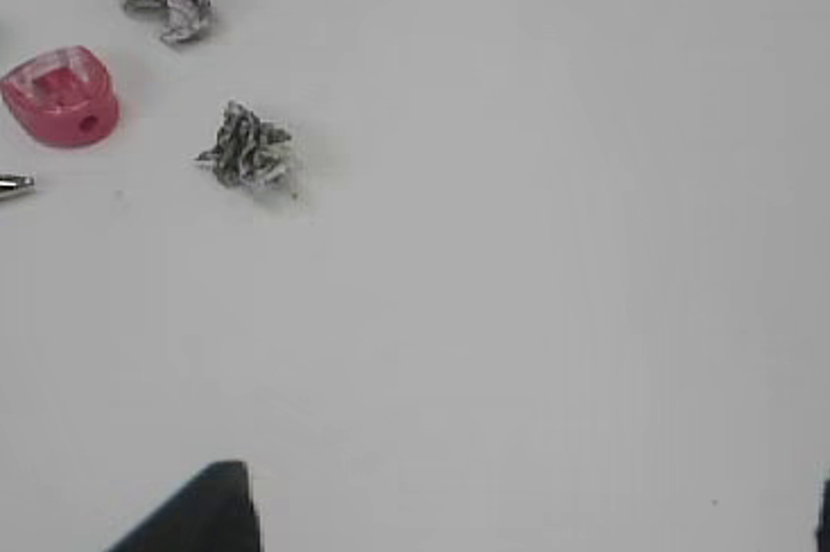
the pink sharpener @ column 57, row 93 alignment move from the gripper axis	Left 7.0 inches and down 1.9 inches.
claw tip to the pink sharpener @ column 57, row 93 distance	14.6 inches.
